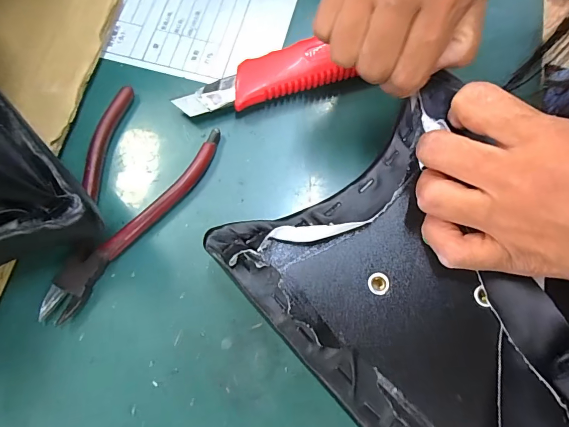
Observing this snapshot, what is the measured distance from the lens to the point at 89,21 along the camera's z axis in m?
0.27

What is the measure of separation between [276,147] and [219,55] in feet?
0.28

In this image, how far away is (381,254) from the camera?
19.3 cm

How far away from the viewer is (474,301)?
18.7cm

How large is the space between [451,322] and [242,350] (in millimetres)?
117

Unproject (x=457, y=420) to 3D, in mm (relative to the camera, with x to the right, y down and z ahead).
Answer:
(79, 95, 171)

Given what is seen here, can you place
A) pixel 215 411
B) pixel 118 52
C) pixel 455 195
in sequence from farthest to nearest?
pixel 118 52 → pixel 215 411 → pixel 455 195

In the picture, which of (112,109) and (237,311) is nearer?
(237,311)

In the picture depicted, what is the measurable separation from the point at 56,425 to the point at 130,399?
43 mm

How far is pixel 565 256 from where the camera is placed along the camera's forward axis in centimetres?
16.2

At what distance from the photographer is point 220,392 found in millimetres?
216

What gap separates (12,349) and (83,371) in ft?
0.14

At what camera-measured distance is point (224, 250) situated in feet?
0.62

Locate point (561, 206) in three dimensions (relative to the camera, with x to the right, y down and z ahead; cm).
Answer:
(11.4, -0.3, 15.4)

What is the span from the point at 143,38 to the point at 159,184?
11.7 centimetres

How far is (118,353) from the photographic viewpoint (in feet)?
0.73

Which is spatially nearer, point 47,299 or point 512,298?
point 512,298

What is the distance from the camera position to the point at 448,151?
16.9 cm

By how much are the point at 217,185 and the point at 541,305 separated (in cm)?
19.2

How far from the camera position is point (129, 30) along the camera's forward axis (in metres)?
0.28

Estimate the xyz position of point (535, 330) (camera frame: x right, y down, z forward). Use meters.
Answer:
(0.119, 0.055, 0.177)

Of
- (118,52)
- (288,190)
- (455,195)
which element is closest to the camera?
(455,195)

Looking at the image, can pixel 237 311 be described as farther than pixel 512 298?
Yes
